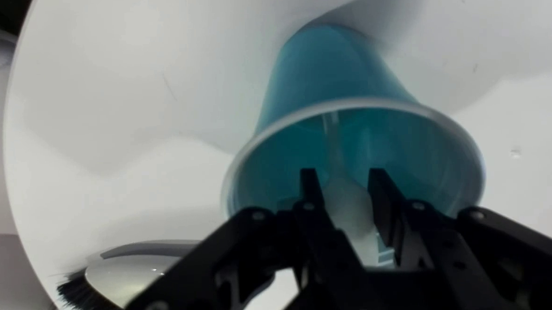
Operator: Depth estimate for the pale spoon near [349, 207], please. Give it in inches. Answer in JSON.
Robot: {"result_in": 6.2}
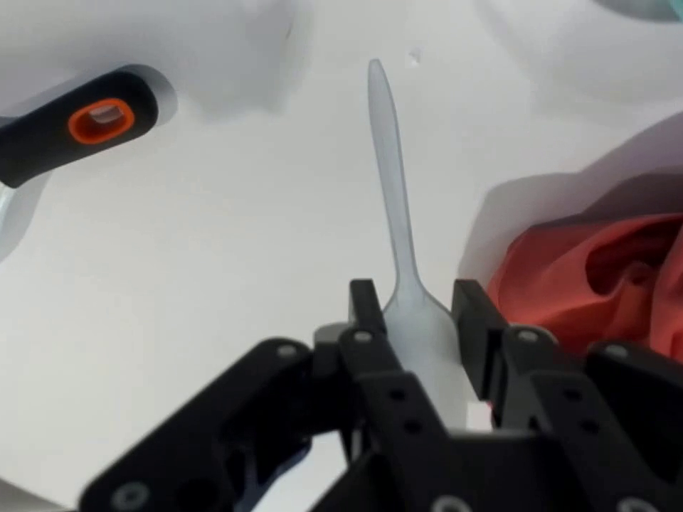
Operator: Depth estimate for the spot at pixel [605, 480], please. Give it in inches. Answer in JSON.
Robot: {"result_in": 3.0}
